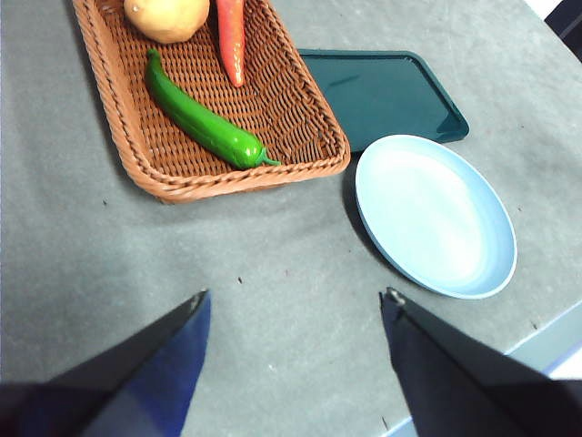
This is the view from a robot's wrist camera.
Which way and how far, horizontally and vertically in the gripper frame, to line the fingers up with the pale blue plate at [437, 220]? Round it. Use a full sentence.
To line the gripper up with the pale blue plate at [437, 220] in its own frame, it should move 6 inches to the right and 4 inches down.
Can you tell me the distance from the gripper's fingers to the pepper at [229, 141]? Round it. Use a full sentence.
The distance separating the pepper at [229, 141] from the fingertips is 10 inches.
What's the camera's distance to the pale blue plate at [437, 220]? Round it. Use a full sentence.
The pale blue plate is at a depth of 18 inches.
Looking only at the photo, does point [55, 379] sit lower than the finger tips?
Yes.
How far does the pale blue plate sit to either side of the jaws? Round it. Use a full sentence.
Measured left/right from the fingertips, the pale blue plate sits 6 inches to the right.
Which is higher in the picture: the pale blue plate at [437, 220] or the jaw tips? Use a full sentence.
The pale blue plate at [437, 220] is higher in the picture.
